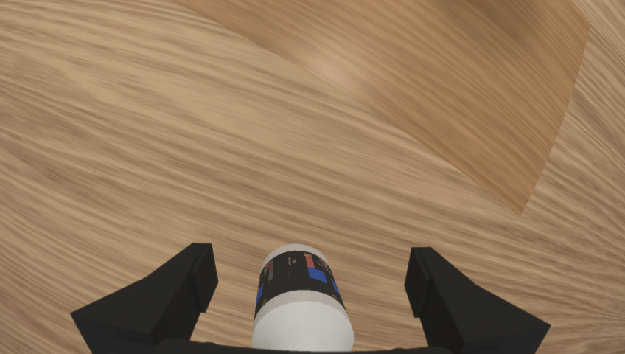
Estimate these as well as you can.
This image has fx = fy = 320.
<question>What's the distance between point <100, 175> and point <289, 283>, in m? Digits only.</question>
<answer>0.18</answer>
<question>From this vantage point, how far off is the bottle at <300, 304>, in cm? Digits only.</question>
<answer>16</answer>
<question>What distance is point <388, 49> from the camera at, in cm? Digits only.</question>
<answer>24</answer>
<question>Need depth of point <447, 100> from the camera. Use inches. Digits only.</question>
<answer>10</answer>
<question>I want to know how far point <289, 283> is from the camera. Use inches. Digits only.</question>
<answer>7</answer>
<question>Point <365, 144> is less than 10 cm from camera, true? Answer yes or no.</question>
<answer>No</answer>
